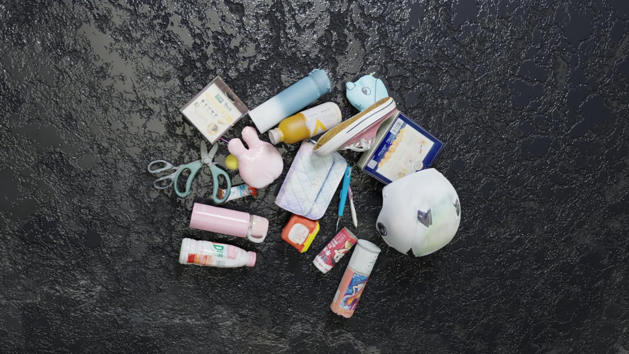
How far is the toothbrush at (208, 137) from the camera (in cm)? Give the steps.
Opposite edges: (180, 116), (233, 127)
Actual size across the view ≈ 13.6 cm
Size in pixels = sqrt((233 - 180)^2 + (127 - 116)^2) = 54 px
Focal length ≈ 450 px
Depth = focal length * actual size / size in pixels = 450 * 13.6 / 54 = 113.3 cm
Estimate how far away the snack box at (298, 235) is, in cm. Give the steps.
Opposite edges: (317, 220), (298, 251)
Actual size across the view ≈ 9.6 cm
Size in pixels = sqrt((317 - 298)^2 + (251 - 220)^2) = 36 px
Depth = focal length * actual size / size in pixels = 450 * 9.6 / 36 = 120.0 cm
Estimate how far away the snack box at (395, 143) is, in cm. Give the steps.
Opposite edges: (419, 125), (380, 181)
Actual size across the view ≈ 18.4 cm
Size in pixels = sqrt((419 - 380)^2 + (181 - 125)^2) = 68 px
Depth = focal length * actual size / size in pixels = 450 * 18.4 / 68 = 121.8 cm
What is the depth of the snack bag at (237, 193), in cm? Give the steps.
Opposite edges: (217, 195), (256, 188)
Actual size across the view ≈ 10.3 cm
Size in pixels = sqrt((256 - 217)^2 + (195 - 188)^2) = 40 px
Depth = focal length * actual size / size in pixels = 450 * 10.3 / 40 = 115.9 cm
